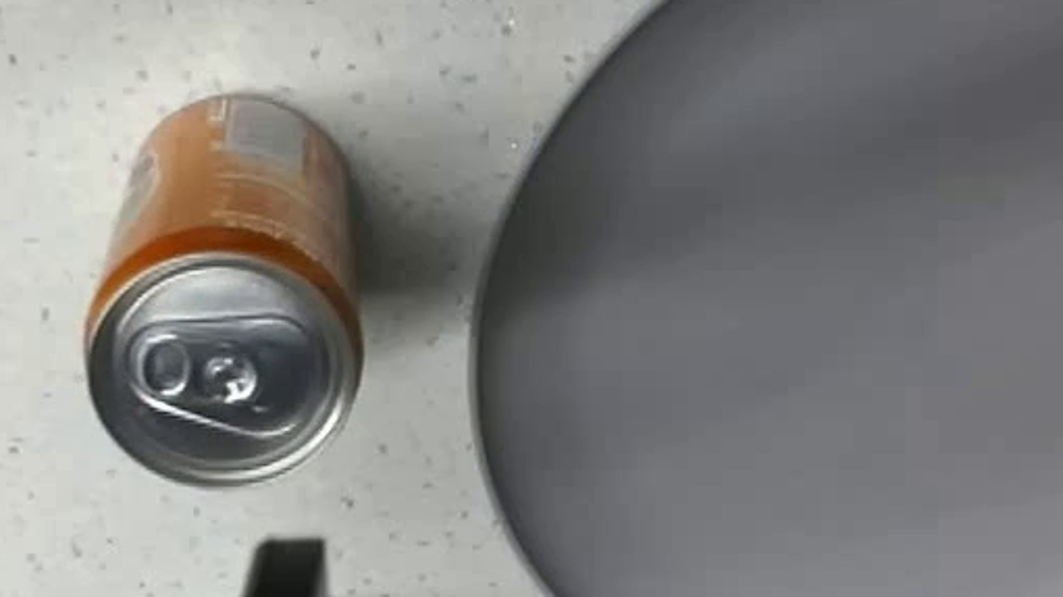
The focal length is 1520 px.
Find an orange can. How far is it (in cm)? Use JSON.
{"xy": [221, 308], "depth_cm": 30.0}
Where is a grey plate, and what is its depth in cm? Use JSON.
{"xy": [951, 277], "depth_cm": 42.2}
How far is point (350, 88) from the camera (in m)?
0.39
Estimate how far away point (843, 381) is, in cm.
43.5
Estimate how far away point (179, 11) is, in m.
0.37
